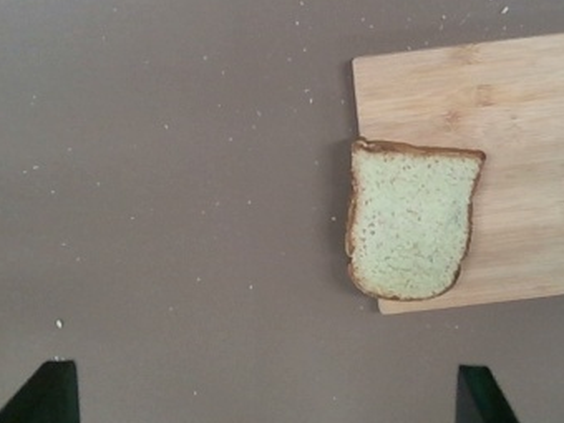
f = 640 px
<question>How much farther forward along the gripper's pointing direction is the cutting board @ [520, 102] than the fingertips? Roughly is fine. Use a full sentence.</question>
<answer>Moving straight along its axis, the tool tip reaches the level of the cutting board @ [520, 102] after 0.40 m.</answer>
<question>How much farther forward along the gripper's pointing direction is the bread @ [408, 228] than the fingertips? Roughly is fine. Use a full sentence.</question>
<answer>Moving straight along its axis, the tool tip reaches the level of the bread @ [408, 228] after 0.39 m.</answer>
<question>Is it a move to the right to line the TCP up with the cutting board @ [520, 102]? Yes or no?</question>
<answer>yes</answer>
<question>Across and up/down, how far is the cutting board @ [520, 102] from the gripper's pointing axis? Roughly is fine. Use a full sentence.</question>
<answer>To center the cutting board @ [520, 102] on the tool axis, the gripper moves 0.19 m to the right and 0.05 m up.</answer>
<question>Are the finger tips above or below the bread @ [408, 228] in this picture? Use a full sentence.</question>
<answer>The finger tips appear below the bread @ [408, 228] in the picture.</answer>
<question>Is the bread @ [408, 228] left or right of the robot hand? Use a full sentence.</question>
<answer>The bread @ [408, 228] lies to the gripper's right.</answer>
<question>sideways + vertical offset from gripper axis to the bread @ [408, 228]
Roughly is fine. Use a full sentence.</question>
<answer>To center the bread @ [408, 228] on the tool axis, the gripper moves 0.10 m to the right and 0.06 m down.</answer>
